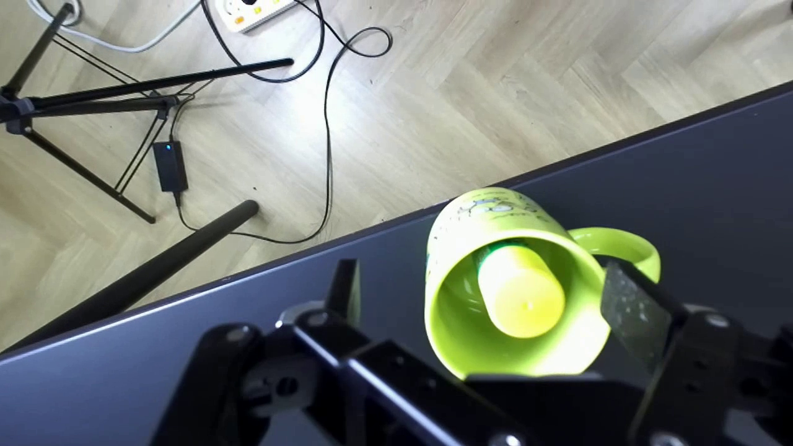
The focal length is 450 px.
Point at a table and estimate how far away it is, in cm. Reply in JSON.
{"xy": [694, 179], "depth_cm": 28.5}
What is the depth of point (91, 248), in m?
1.175
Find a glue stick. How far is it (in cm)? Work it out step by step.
Position in the image: (521, 294)
Edge pixels: (503, 242), (538, 335)
Size in pixels = sqrt((538 - 503)^2 + (335 - 242)^2) = 99 px
Physical size: about 4.3 cm
Distance from the camera = focal length * physical size / size in pixels = 450 * 4.3 / 99 = 19.5 cm
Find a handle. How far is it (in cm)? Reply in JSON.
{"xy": [620, 240], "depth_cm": 25.2}
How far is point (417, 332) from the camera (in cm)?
32.8
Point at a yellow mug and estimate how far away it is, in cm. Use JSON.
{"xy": [468, 229], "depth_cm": 22.2}
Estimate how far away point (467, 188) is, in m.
1.054
